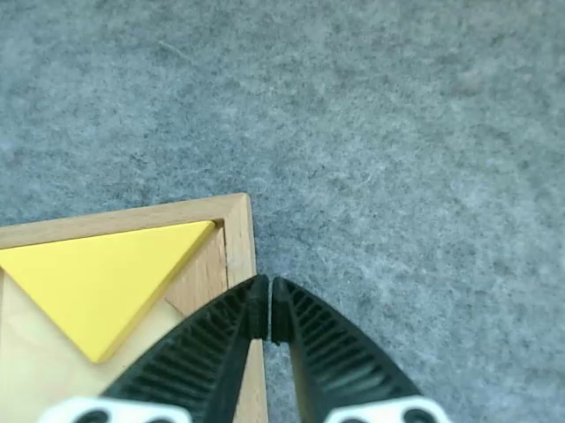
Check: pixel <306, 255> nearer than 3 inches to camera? nope
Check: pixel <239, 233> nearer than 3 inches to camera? nope
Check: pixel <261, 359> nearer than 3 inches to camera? nope
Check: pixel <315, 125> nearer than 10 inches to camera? yep
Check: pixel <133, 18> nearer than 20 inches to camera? yep
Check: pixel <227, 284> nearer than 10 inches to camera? yep
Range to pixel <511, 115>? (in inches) 6.1
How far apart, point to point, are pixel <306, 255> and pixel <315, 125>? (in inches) 2.1
